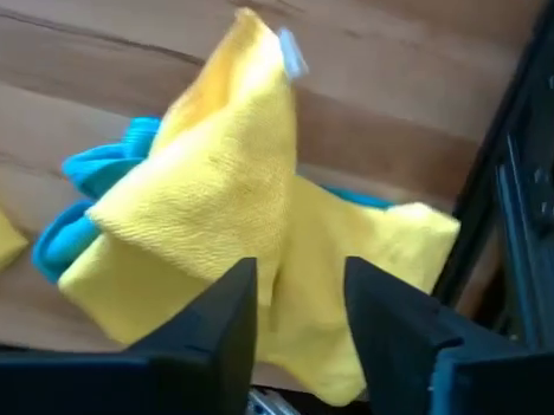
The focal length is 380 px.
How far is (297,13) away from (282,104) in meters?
0.07

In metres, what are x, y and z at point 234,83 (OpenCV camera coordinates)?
(-0.022, -0.066, 0.203)

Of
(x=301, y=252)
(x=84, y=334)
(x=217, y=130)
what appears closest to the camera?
(x=217, y=130)

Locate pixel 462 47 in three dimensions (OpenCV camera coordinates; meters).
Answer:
(0.113, -0.098, 0.236)

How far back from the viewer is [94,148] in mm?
234

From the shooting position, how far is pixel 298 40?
0.741 ft

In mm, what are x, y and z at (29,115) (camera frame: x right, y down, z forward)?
(-148, -55, 224)

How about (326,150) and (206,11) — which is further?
(326,150)

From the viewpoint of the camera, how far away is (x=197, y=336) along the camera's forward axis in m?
0.06

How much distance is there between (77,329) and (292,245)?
184 mm

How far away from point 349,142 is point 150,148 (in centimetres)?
12.3

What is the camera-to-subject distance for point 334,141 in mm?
248

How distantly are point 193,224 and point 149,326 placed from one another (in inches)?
3.74

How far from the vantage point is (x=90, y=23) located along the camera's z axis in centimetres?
21.1

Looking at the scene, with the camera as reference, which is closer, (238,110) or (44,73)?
(238,110)

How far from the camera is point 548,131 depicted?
228 mm

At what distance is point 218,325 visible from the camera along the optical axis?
0.07 metres

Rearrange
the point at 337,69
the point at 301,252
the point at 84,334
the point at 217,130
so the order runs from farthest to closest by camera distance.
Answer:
the point at 84,334
the point at 337,69
the point at 301,252
the point at 217,130

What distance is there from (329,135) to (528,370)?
215 millimetres

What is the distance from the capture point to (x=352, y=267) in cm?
9.9

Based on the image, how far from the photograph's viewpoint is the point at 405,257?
238mm

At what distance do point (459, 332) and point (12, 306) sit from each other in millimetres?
301

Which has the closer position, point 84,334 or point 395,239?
point 395,239
